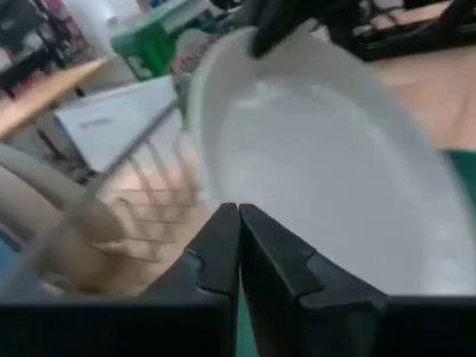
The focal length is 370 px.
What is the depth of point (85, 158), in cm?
53.1
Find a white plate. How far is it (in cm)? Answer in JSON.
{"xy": [317, 151], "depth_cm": 22.5}
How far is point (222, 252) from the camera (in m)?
0.07
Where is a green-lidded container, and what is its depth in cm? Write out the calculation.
Location: (146, 35)
Edges: (124, 58), (210, 17)
Apparent size = sqrt((210 - 124)^2 + (58 - 17)^2) = 95 px
Actual size: about 16.0 cm
Distance from the camera = focal length * actual size / apparent size = 370 * 16.0 / 95 = 62.3 cm
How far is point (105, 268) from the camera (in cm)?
42.2
